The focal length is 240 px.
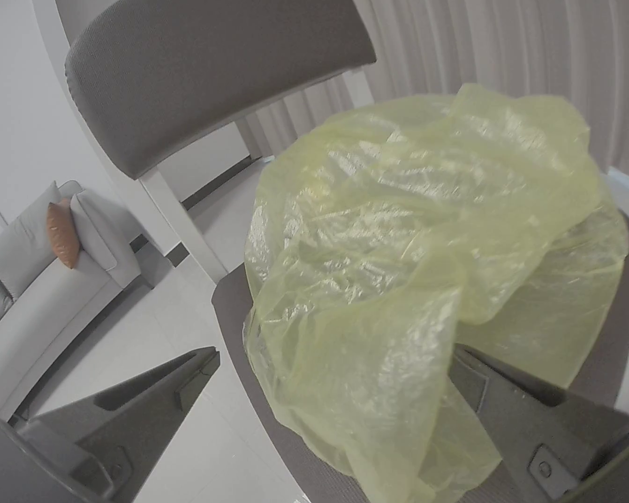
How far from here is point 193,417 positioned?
0.613 metres

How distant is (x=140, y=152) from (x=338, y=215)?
21.2 centimetres

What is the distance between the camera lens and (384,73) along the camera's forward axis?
41.86 inches

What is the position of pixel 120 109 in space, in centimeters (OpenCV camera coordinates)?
(-19.0, -13.2, 17.3)

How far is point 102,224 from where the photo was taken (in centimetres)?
93.0

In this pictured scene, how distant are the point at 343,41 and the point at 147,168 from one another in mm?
291

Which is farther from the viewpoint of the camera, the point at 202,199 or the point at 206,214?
the point at 202,199

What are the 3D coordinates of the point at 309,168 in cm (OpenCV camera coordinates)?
(-0.3, -5.8, 16.4)

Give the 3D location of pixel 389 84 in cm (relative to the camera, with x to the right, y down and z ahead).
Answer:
(40.1, -89.6, 109.5)

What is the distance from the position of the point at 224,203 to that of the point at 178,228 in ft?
5.200

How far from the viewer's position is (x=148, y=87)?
17.7 centimetres

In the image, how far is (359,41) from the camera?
0.264 m

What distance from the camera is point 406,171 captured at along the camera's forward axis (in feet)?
0.425

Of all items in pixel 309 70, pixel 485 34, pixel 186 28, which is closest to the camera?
pixel 186 28

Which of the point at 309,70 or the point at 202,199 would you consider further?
the point at 202,199

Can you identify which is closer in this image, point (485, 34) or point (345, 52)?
point (345, 52)

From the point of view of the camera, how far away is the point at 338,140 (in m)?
0.161

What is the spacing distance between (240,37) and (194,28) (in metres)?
0.052

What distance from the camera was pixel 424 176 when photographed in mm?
123

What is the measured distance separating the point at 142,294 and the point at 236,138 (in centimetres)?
161.1

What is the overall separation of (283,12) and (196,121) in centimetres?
17.1

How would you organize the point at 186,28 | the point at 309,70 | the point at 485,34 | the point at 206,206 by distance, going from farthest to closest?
the point at 206,206 > the point at 485,34 > the point at 309,70 > the point at 186,28

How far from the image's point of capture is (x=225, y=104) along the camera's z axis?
21.9cm
